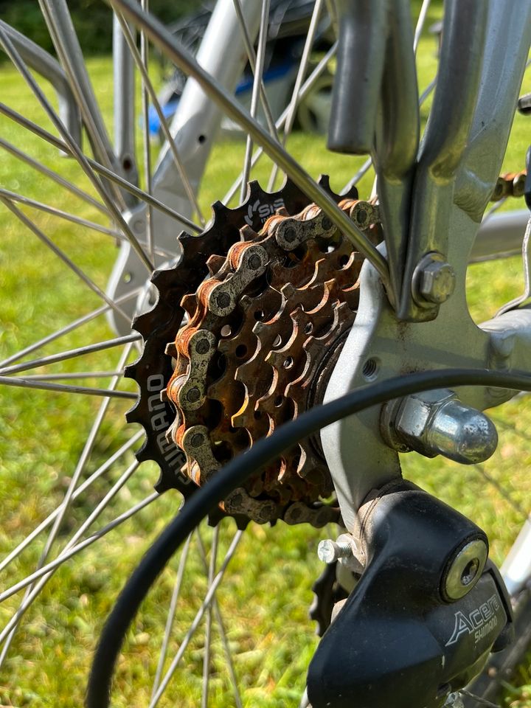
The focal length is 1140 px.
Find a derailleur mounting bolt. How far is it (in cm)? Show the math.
Location: (465, 569)
Endpoints: (448, 599), (482, 540)
Apparent size = √((482 - 448)² + (599 - 540)²) = 68 px
Physical size ≈ 1.7 cm
Depth = focal length · physical size / apparent size = 1140 · 1.7 / 68 = 28.5 cm
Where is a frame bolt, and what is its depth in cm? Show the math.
Location: (434, 279)
Endpoints: (433, 303), (436, 252)
Apparent size = √((436 - 433)² + (303 - 252)²) = 51 px
Physical size ≈ 1.2 cm
Depth = focal length · physical size / apparent size = 1140 · 1.2 / 51 = 26.8 cm
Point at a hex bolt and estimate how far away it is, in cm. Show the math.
Location: (439, 428)
Endpoints: (382, 414), (497, 441)
Apparent size = √((497 - 382)² + (441 - 414)²) = 118 px
Physical size ≈ 2.9 cm
Depth = focal length · physical size / apparent size = 1140 · 2.9 / 118 = 28.0 cm
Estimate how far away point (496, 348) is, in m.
0.31
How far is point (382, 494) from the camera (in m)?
0.30
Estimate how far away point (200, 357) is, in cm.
31.9
